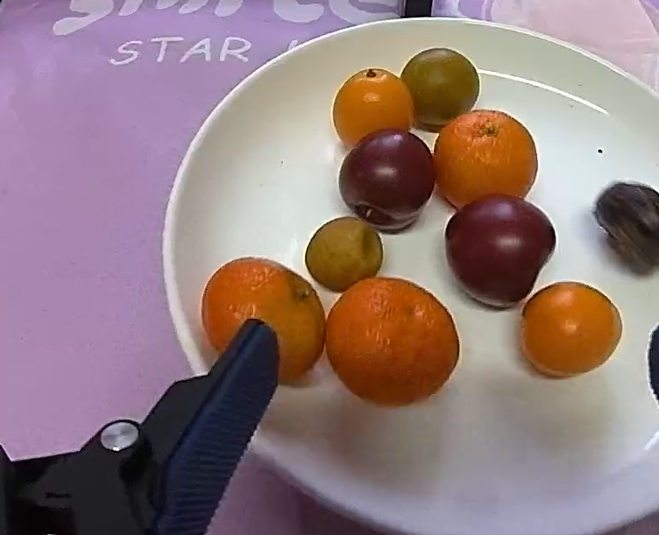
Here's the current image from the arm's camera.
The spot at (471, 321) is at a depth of 206 mm.
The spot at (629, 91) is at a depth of 242 mm.
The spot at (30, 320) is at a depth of 212 mm.
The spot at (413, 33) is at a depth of 263 mm.
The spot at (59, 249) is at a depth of 229 mm.
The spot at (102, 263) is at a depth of 226 mm.
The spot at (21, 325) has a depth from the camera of 211 mm.
